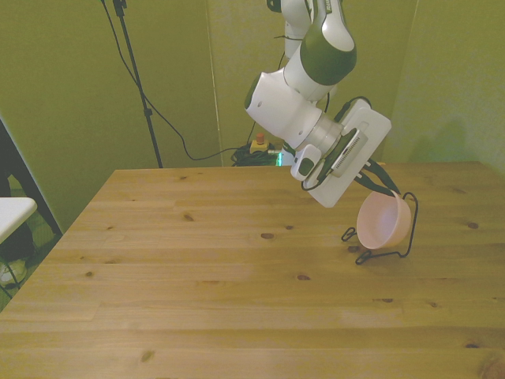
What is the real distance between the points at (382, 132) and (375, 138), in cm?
1.7
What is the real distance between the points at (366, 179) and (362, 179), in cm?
0.7
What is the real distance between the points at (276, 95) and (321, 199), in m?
0.21
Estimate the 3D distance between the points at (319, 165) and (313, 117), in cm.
8.7
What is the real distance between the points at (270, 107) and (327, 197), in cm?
19.7
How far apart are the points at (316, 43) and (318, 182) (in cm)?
23.8
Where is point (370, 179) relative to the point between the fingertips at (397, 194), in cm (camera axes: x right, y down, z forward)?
-5.9, -2.9, -1.7
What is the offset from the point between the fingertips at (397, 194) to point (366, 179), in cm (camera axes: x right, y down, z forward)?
-6.6, -2.9, -1.7
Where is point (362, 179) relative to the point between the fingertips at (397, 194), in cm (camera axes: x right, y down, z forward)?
-7.4, -2.9, -1.7
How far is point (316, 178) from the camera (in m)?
0.58
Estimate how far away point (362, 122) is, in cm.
56.8
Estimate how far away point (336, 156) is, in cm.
57.9
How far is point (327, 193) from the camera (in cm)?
58.8
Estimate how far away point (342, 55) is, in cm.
49.9
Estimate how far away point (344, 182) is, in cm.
58.4
